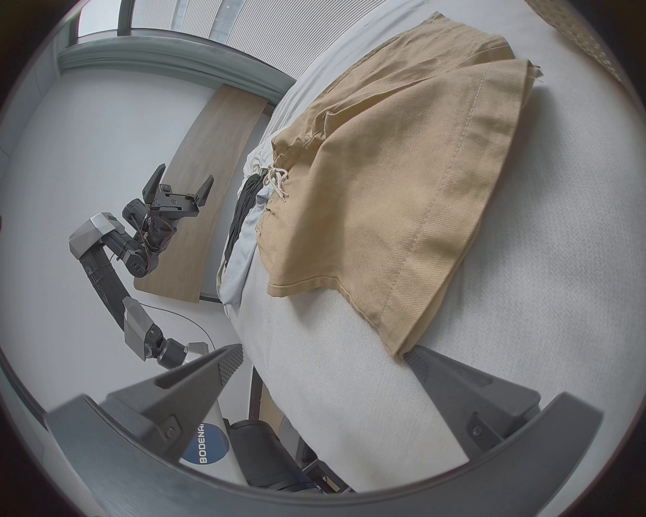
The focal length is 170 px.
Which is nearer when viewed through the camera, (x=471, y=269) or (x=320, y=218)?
(x=471, y=269)

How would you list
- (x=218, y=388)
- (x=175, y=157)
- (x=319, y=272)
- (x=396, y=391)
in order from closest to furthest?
(x=218, y=388) → (x=396, y=391) → (x=319, y=272) → (x=175, y=157)

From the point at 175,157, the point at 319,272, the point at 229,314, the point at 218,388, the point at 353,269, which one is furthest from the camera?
the point at 175,157

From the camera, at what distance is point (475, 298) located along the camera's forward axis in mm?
70

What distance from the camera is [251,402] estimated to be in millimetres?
1069

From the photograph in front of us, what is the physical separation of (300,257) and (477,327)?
0.436 feet

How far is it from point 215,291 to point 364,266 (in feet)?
3.288

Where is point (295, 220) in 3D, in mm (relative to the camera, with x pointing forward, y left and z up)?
(137, 21, 31)

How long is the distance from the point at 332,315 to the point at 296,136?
25.1 cm

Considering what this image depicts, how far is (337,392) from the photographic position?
0.127 meters

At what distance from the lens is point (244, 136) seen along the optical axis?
930mm

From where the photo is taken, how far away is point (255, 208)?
468 mm

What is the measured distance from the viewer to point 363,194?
0.388ft

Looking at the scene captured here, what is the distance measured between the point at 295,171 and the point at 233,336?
1071 mm

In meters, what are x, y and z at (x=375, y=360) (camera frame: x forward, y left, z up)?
(0.109, -0.038, -0.070)

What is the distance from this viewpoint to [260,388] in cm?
111.1

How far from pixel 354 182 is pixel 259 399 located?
160.0cm

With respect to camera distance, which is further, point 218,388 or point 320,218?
point 320,218

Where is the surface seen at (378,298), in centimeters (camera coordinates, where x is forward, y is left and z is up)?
(10.6, -3.5, -2.4)

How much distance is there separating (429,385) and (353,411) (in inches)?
3.14

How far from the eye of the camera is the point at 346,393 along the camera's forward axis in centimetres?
12.0

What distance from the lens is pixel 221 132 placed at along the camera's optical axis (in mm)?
854

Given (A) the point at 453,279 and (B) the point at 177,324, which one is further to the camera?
(B) the point at 177,324
